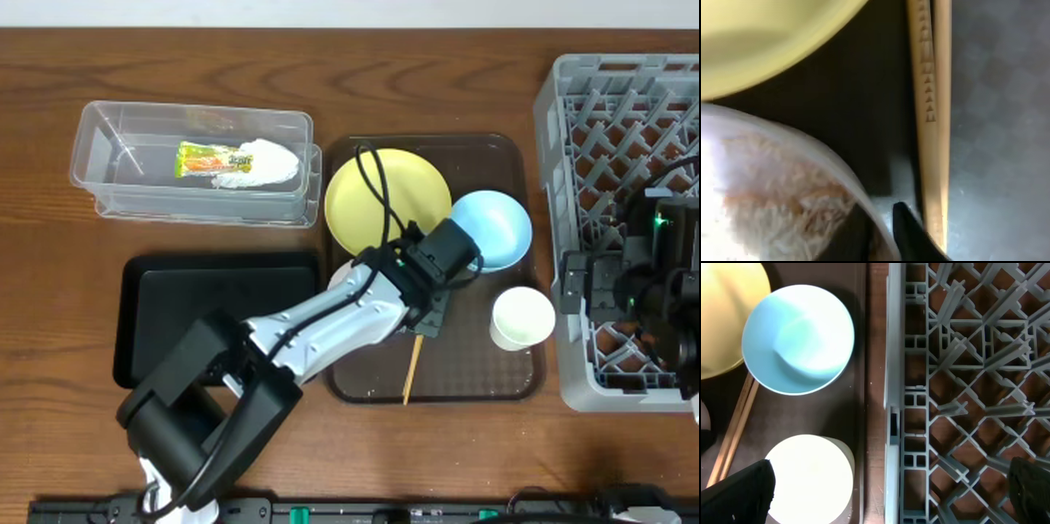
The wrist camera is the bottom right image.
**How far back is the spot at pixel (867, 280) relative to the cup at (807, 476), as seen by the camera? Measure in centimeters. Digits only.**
11.1

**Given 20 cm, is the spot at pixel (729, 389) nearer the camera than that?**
Nope

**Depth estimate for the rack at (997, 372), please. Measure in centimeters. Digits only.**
26.9

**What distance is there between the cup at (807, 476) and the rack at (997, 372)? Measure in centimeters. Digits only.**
23.1

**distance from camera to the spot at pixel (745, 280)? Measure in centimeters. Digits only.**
30.8

